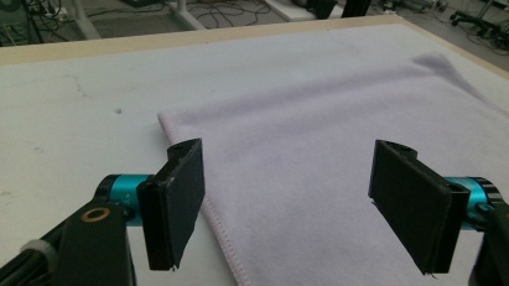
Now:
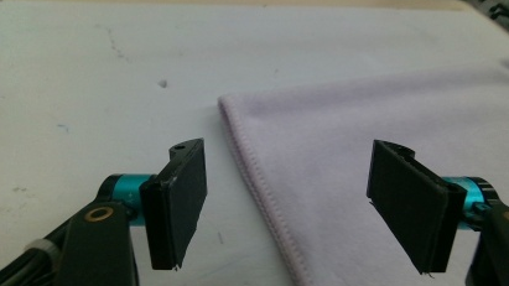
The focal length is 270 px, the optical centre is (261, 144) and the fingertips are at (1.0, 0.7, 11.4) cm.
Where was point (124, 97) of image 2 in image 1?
[87, 124]
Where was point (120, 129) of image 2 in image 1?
[84, 147]
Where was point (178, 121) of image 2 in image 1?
[130, 136]
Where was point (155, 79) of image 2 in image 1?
[112, 109]
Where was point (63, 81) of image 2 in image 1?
[39, 117]
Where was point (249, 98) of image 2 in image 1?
[182, 111]
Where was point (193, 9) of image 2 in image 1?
[145, 53]
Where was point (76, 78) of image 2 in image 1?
[49, 115]
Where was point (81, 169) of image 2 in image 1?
[53, 177]
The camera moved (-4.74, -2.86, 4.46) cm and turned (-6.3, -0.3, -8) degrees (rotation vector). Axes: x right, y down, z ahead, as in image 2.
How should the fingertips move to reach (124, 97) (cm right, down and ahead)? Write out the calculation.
In image 1: (87, 124)
Lens distortion: small
With the camera's turn undone = (87, 124) rotated by (6.3, 0.3, 8) degrees = (92, 69)
Disparity in x = 92 - 124 = -32 px
Pixels from centre = 92 - 261 = -169 px
Depth = (focal length * move right - pixels from centre * move ahead) / disparity = (270 * (-4.74) - (-169) * 4.46) / (-32) = (-1279.8 - (-753.74)) / (-32) = -526.06 / (-32) = 16.4 cm
Right of the camera = (x - centre x) * depth / focal length = (124 - 261) * 16.4 / 270 = -8.3 cm
Down from the camera = (y - centre y) * depth / focal length = (97 - 144) * 16.4 / 270 = -2.9 cm
From the fingertips = (right, down, depth) - fingertips = (-8.3, -2.9, 16.4) - (1.0, 0.7, 11.4) = (-9.3, -3.6, 5.0) cm
Would the fingertips close on that exact spot? no
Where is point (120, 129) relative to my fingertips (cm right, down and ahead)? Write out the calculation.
In image 1: (84, 147)
Lens distortion: small
With the camera's turn undone = (84, 147) rotated by (6.3, 0.3, 8) degrees = (88, 93)
Disparity in y = 93 - 129 = -36 px
Pixels from centre = 93 - 144 = -51 px
Depth = (focal length * move down - pixels from centre * move ahead) / disparity = (270 * (-2.86) - (-51) * 4.46) / (-36) = (-772.2 - (-227.46)) / (-36) = -544.74 / (-36) = 15.1 cm
Right of the camera = (x - centre x) * depth / focal length = (120 - 261) * 15.1 / 270 = -7.9 cm
Down from the camera = (y - centre y) * depth / focal length = (129 - 144) * 15.1 / 270 = -0.8 cm
From the fingertips = (right, down, depth) - fingertips = (-7.9, -0.8, 15.1) - (1.0, 0.7, 11.4) = (-8.9, -1.5, 3.7) cm
Would the fingertips close on that exact spot? no
